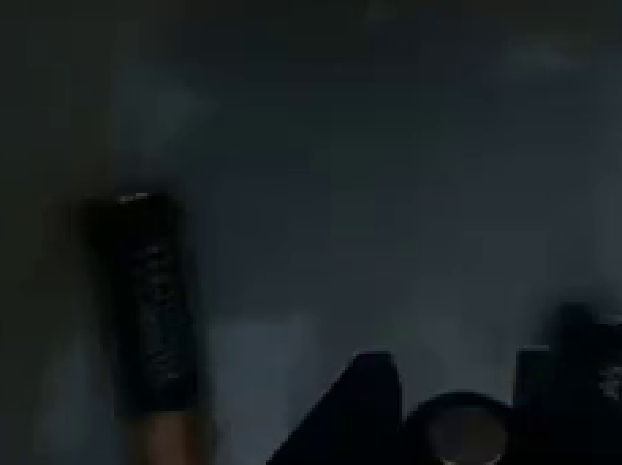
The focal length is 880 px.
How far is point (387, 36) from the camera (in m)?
0.14
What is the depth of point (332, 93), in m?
0.14
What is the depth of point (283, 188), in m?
0.15
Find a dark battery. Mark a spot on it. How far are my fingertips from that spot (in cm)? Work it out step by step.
Where the fingertips would meet: pixel (462, 409), depth ≈ 11.0 cm
Dark battery: pixel (137, 237), depth ≈ 13.9 cm
Forward = object depth - fingertip depth = 13.9 - 11.0 = 2.9 cm
Right of the fingertips ≈ -4.9 cm
Down from the fingertips ≈ -2.2 cm
Straight-line distance = √(forward² + right² + down²) = √(2.9² + (-4.9)² + (-2.2)²) = 6.1 cm
